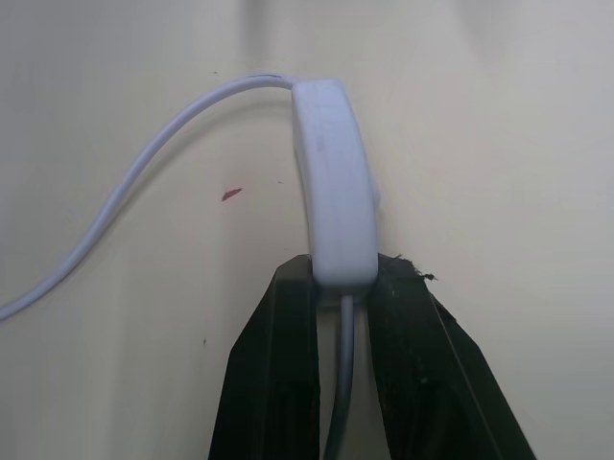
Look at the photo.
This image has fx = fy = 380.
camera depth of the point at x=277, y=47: 14.9 centimetres
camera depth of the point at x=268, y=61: 14.6 centimetres
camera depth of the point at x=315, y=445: 6.3 centimetres
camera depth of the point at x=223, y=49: 15.4 centimetres
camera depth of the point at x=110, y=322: 11.1 centimetres
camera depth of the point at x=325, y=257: 7.7 centimetres
